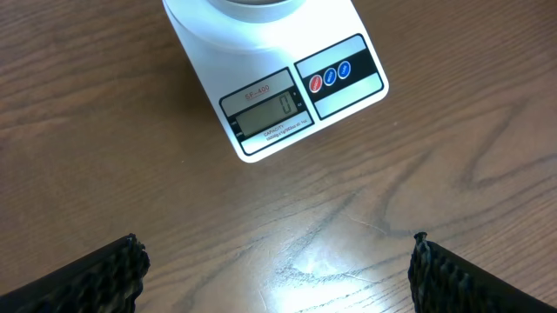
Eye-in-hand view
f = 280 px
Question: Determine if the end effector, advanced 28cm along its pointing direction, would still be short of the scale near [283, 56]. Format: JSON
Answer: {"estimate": false}

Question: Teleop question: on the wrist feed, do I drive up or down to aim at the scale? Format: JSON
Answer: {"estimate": "up"}

